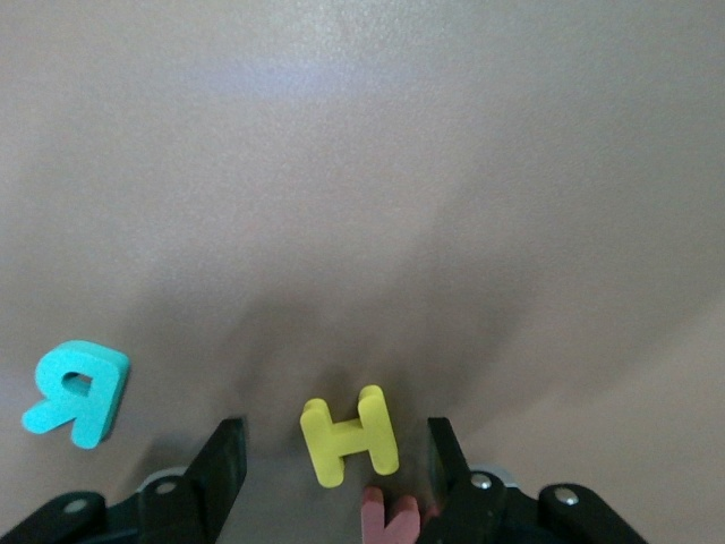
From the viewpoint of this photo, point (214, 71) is thirteen centimetres away.
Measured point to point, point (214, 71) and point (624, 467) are twenty centimetres apart.
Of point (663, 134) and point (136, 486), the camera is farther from point (136, 486).
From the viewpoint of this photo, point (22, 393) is fifteen centimetres away.
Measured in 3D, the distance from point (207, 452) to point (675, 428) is seventeen centimetres.
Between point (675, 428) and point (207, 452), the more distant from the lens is point (675, 428).
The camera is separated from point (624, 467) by seventeen centimetres.
